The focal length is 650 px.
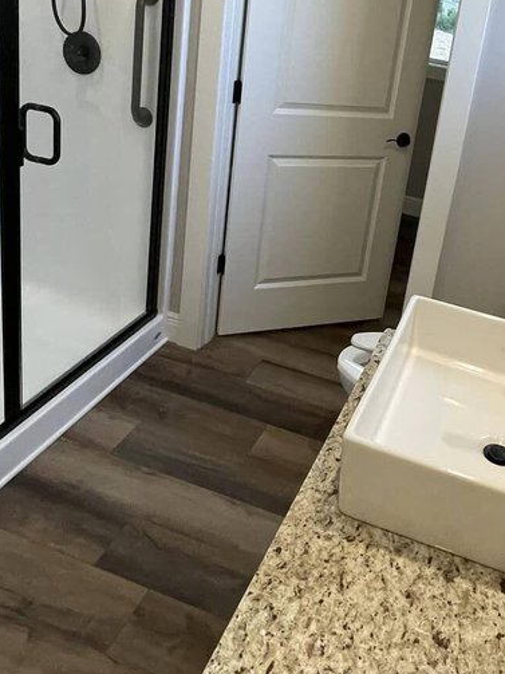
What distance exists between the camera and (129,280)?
2722 mm

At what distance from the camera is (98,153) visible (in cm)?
252

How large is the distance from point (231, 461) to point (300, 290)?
32.3 inches

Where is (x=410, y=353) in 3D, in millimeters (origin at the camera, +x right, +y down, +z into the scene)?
(313, 24, 1280)

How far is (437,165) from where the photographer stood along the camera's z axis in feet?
6.72

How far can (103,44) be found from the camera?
2.32 m

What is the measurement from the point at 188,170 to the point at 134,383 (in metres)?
0.81

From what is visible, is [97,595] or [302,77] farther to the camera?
[302,77]

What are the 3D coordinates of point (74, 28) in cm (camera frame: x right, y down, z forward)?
(-65, -113, 231)

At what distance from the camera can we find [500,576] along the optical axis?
965 millimetres

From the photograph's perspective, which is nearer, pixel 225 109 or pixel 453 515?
pixel 453 515

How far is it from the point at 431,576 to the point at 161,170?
1.89m

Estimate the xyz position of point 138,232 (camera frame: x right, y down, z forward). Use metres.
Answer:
(-0.44, -0.44, 2.64)

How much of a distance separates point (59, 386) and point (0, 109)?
38.0 inches

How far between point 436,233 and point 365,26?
85 cm

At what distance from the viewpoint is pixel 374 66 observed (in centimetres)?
234

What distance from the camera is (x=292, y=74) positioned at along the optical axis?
7.46 feet

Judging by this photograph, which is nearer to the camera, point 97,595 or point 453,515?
point 453,515

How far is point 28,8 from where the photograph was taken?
2.20 meters

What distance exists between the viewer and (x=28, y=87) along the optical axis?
2.33 metres

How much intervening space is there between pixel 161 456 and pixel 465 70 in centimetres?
159

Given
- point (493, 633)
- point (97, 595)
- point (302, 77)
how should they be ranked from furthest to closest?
1. point (302, 77)
2. point (97, 595)
3. point (493, 633)

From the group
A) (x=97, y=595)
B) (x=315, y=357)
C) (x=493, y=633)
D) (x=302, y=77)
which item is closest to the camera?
(x=493, y=633)
